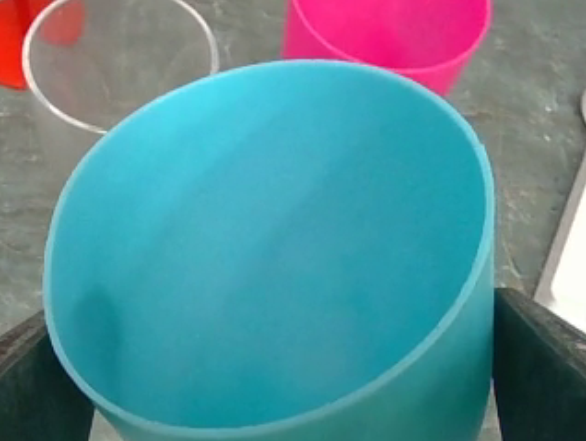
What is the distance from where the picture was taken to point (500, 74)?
493mm

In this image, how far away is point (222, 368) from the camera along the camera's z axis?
168mm

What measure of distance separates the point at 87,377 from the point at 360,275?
6.9 centimetres

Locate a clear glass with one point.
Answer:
[118,56]

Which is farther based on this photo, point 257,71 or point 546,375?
point 257,71

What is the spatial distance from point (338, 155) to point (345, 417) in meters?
0.070

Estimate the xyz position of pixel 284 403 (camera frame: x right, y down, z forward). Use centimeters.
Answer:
(-0.2, 4.5, 17.6)

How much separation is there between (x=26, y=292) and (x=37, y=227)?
3.8 centimetres

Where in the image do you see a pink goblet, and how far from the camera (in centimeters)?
[384,4], 33.9 centimeters

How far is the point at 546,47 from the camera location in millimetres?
512

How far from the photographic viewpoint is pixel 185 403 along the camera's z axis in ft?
0.522

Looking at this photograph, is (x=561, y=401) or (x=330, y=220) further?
(x=330, y=220)

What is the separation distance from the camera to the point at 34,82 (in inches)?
7.66

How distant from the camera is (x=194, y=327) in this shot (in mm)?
163

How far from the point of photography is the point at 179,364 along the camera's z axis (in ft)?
0.524

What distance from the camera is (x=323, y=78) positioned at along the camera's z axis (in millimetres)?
144

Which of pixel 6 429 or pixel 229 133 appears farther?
pixel 229 133

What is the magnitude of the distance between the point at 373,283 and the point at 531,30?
1.351 ft

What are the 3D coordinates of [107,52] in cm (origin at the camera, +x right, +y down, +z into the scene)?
(-5.8, -5.2, 22.4)
